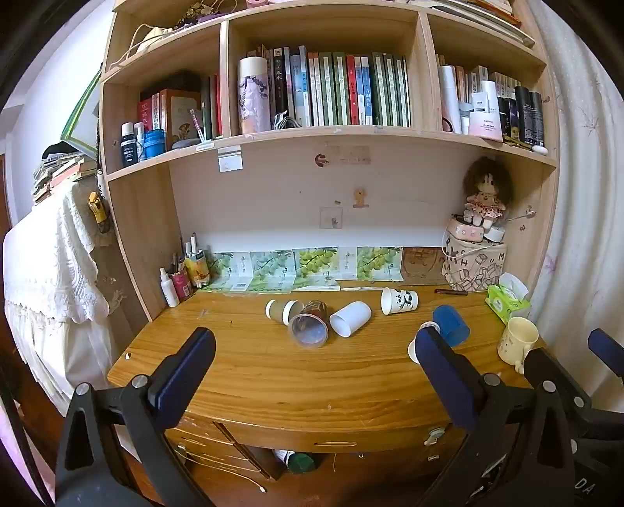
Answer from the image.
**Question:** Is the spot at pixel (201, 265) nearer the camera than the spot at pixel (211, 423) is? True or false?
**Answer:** false

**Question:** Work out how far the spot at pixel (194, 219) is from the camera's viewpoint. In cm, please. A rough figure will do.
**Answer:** about 77 centimeters

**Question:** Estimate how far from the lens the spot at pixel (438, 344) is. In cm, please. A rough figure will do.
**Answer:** about 9 centimeters

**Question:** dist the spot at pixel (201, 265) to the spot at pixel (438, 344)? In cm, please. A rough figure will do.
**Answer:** about 81 centimeters

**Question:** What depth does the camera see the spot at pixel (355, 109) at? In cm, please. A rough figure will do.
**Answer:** about 47 centimeters

